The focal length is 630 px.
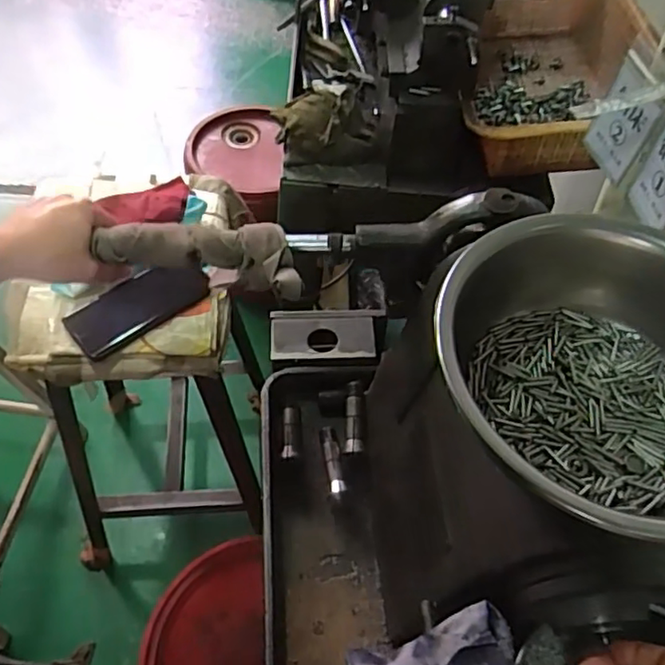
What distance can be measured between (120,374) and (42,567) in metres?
0.70

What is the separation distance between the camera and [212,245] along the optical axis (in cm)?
48.3

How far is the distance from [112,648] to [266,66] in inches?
71.07

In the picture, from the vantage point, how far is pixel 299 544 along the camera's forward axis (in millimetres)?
578

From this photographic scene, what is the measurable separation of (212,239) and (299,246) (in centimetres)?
6.7

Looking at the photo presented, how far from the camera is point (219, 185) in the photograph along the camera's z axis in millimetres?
853

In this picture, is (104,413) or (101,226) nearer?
(101,226)

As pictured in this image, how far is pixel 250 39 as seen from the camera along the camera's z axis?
7.474ft

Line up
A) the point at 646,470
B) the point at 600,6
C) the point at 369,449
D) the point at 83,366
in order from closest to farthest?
the point at 646,470 → the point at 369,449 → the point at 83,366 → the point at 600,6

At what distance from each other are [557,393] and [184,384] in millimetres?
963

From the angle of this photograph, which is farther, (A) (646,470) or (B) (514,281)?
(B) (514,281)

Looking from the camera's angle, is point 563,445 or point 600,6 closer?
point 563,445

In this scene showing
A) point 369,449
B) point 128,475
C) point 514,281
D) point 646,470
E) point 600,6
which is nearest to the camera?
point 646,470

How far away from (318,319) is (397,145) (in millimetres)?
275

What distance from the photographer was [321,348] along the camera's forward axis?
0.68 m

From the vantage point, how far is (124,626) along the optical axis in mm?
1134

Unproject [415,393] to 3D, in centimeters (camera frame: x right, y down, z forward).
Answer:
(6.5, 4.8, 48.8)

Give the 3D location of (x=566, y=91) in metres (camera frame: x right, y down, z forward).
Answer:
(0.350, -0.360, 0.939)

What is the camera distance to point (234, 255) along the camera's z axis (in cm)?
48.6

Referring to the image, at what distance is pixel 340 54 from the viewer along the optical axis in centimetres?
105.3

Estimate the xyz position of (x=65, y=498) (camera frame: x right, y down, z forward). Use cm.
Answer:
(-53.2, 33.0, 124.0)

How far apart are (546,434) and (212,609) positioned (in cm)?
63.2

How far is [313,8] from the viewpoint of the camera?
1089mm
